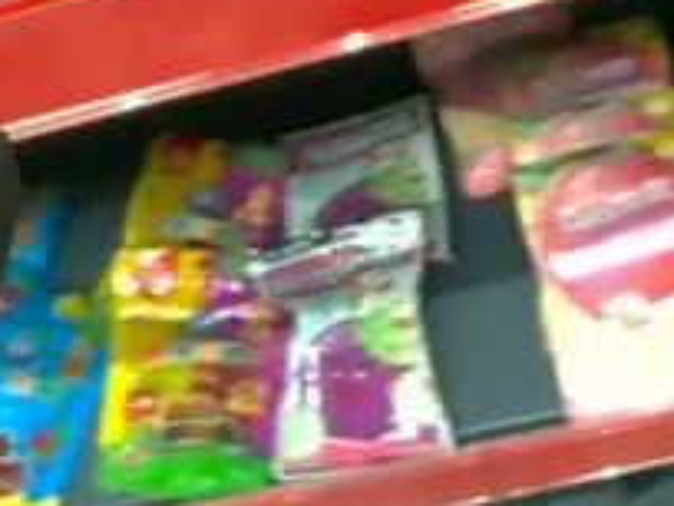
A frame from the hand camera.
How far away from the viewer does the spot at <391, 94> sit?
Approx. 75.5 cm
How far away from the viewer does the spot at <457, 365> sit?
Approx. 65.4 cm
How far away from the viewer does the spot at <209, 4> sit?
Approx. 28.8 cm
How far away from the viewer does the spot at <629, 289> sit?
Approx. 62.7 cm
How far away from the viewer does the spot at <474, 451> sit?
Approx. 62.9 cm
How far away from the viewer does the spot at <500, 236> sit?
Approx. 68.5 cm
